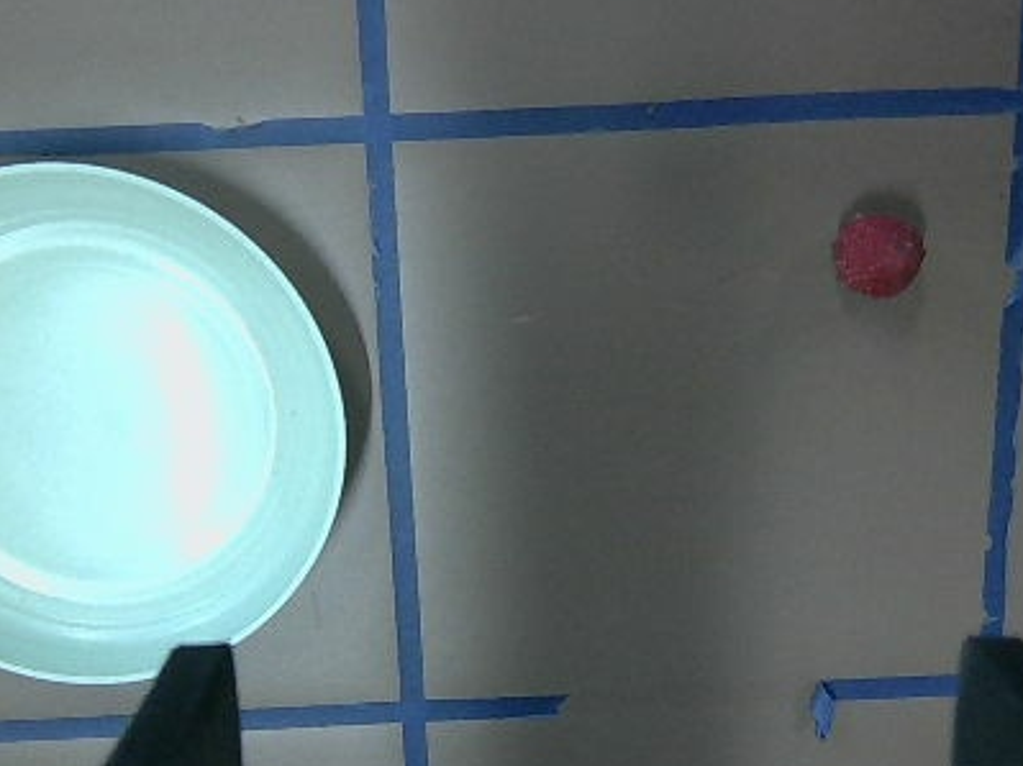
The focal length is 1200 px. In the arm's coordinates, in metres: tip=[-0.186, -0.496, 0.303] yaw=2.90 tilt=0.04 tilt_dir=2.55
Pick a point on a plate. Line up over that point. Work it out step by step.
Plate: pixel (73, 408)
Spot straight below the gripper: (527, 311)
Error right in the image ≈ -0.174 m
Error up in the image ≈ -0.034 m
Image right, in the arm's axes = (cos(yaw), sin(yaw)) = (cos(2.90), sin(2.90)) = (-0.971, 0.239)
Image up, in the arm's axes = (-sin(yaw), cos(yaw)) = (-0.239, -0.971)
Move = error right × image right + error up × image up = -0.174 × (-0.971, 0.239) + (-0.034) × (-0.239, -0.971) = (0.177, -0.009) m
Goal = tip + move = (-0.186, -0.496) + (0.177, -0.009) = (-0.009, -0.505) m
Distance to move = √(0.177² + (-0.009)²) = 0.177 m
Already lined up (within 0.02 m)? 0.177 ≥ 0.02, so no
